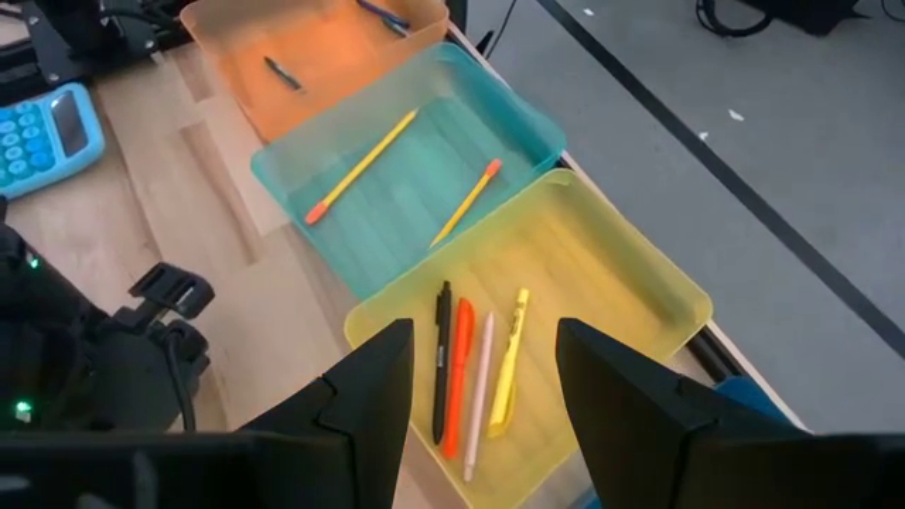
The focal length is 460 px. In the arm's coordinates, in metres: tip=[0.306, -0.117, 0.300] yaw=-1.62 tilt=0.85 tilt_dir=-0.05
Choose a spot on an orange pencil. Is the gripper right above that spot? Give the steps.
Orange pencil: at (467, 311)
Spot straight below the gripper: (461, 453)
Offset right in the picture ≈ 0.006 m
Offset up in the picture ≈ 0.121 m
Picture right, in the arm's axes = (cos(yaw), sin(yaw)) = (cos(-1.62), sin(-1.62)) = (-0.049, -0.999)
Picture up, in the arm's axes = (-sin(yaw), cos(yaw)) = (0.999, -0.049)
Move = offset right * picture right + offset up * picture up = 0.006 * (-0.049, -0.999) + 0.121 * (0.999, -0.049) = (0.121, -0.012) m
Goal = tip + move = (0.306, -0.117) + (0.121, -0.012) = (0.427, -0.129) m
Distance to move = sqrt(0.121^2 + (-0.012)^2) = 0.122 m
Lined up (within 0.02 m)? 0.122 >= 0.02, so no
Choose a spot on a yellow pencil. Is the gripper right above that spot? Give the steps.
Yellow pencil: at (318, 211)
Spot straight below the gripper: (461, 453)
Offset right in the picture ≈ -0.148 m
Offset up in the picture ≈ 0.231 m
Picture right, in the arm's axes = (cos(yaw), sin(yaw)) = (cos(-1.62), sin(-1.62)) = (-0.049, -0.999)
Picture up, in the arm's axes = (-sin(yaw), cos(yaw)) = (0.999, -0.049)
Move = offset right * picture right + offset up * picture up = -0.148 * (-0.049, -0.999) + 0.231 * (0.999, -0.049) = (0.238, 0.137) m
Goal = tip + move = (0.306, -0.117) + (0.238, 0.137) = (0.544, 0.020) m
Distance to move = sqrt(0.238^2 + 0.137^2) = 0.275 m
Lined up (within 0.02 m)? 0.275 >= 0.02, so no
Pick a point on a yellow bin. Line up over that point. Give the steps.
Yellow bin: at (555, 245)
Spot straight below the gripper: (461, 453)
Offset right in the picture ≈ 0.098 m
Offset up in the picture ≈ 0.200 m
Picture right, in the arm's axes = (cos(yaw), sin(yaw)) = (cos(-1.62), sin(-1.62)) = (-0.049, -0.999)
Picture up, in the arm's axes = (-sin(yaw), cos(yaw)) = (0.999, -0.049)
Move = offset right * picture right + offset up * picture up = 0.098 * (-0.049, -0.999) + 0.200 * (0.999, -0.049) = (0.195, -0.108) m
Goal = tip + move = (0.306, -0.117) + (0.195, -0.108) = (0.501, -0.225) m
Distance to move = sqrt(0.195^2 + (-0.108)^2) = 0.223 m
Lined up to begin with (within 0.02 m)? 0.223 >= 0.02, so no
